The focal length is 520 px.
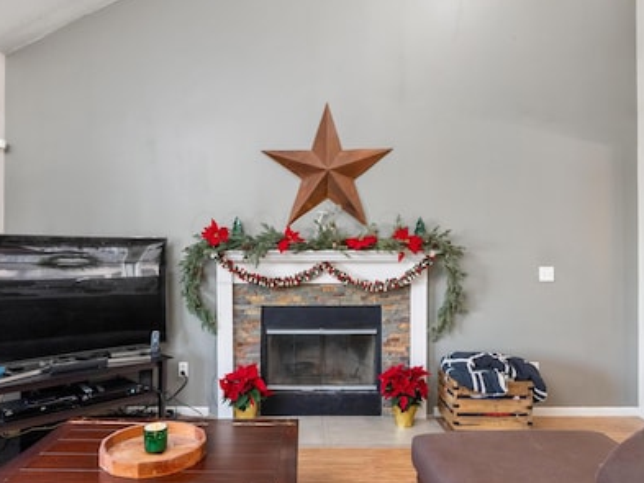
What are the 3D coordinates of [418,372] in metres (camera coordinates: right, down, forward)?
(0.67, 0.91, 3.68)

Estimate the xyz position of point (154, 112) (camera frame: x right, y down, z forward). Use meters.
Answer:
(-1.26, -0.97, 3.78)

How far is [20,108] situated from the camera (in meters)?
3.71

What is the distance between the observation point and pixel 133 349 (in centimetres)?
357

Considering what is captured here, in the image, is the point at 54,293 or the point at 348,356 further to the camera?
the point at 348,356

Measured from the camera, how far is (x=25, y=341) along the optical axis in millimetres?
3085

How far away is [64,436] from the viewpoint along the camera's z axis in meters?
2.28

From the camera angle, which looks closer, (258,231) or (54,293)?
(54,293)

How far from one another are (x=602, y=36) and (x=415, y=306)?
8.10 ft

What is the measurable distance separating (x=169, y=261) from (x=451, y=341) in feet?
7.21

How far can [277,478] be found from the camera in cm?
191

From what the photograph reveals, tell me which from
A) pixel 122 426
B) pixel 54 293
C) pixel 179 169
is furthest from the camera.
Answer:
pixel 179 169

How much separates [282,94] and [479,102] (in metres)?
1.48

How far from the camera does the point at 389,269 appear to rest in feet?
12.4

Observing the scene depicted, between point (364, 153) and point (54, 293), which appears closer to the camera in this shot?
point (54, 293)

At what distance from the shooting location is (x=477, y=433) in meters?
2.28

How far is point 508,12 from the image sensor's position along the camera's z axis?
3.92 meters

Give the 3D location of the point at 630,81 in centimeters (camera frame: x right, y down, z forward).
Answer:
(230, -121, 397)

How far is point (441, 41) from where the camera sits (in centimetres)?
390

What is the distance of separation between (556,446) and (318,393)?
1.98 metres

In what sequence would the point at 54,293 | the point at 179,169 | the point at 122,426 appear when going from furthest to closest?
the point at 179,169
the point at 54,293
the point at 122,426

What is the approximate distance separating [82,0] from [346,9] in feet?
6.29

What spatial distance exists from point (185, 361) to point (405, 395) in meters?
1.62
